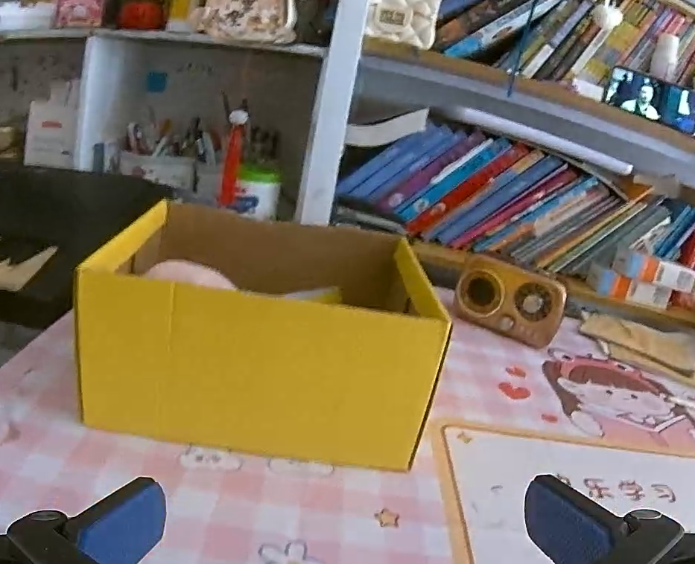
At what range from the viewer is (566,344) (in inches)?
27.73

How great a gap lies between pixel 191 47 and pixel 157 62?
0.075 meters

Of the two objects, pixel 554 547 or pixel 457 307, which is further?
pixel 457 307

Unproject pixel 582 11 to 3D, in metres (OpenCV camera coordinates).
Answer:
(0.372, -0.447, 0.767)

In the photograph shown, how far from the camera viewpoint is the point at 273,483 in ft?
1.139

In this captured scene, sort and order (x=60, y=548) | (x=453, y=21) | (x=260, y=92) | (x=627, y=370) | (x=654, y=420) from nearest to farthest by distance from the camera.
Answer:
(x=60, y=548), (x=654, y=420), (x=627, y=370), (x=453, y=21), (x=260, y=92)

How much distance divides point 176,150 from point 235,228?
1.652ft

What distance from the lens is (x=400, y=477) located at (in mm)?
377

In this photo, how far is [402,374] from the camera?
355mm

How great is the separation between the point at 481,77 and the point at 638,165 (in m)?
0.381

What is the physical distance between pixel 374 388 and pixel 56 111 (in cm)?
83.1

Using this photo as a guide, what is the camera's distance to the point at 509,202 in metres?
0.869

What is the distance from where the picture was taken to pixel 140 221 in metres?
0.440

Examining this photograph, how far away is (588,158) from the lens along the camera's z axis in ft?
2.712

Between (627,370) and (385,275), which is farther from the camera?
(627,370)

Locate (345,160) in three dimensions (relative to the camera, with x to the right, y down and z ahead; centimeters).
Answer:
(-0.4, -19.6, 88.2)

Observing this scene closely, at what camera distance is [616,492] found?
40.0 cm

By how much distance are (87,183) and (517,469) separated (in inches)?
27.70

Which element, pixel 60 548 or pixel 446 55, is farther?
pixel 446 55

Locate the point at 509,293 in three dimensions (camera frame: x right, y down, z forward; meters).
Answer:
(0.199, 0.012, 0.665)

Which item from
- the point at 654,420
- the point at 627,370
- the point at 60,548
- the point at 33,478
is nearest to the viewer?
the point at 60,548

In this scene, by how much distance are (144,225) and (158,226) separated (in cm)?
5.0

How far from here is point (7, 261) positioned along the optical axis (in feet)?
1.892
